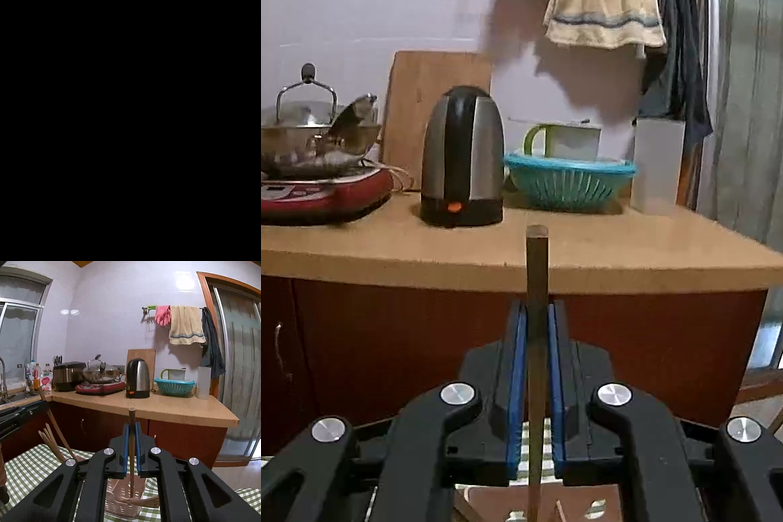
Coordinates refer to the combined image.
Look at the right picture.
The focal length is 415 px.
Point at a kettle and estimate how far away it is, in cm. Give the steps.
Position in the image: (464, 155)
Edge pixels: (422, 155), (504, 157)
Size in the image = sqrt((504 - 422)**2 + (157 - 155)**2) = 82 px
Actual size ~ 14.1 cm
Depth = focal length * actual size / size in the image = 415 * 14.1 / 82 = 71.4 cm
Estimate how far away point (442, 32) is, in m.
0.993
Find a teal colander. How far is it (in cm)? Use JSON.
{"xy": [572, 182], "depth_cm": 81.9}
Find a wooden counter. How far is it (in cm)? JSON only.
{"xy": [471, 256], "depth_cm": 54.2}
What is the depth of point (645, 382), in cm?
60.6
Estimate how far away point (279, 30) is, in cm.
92.4
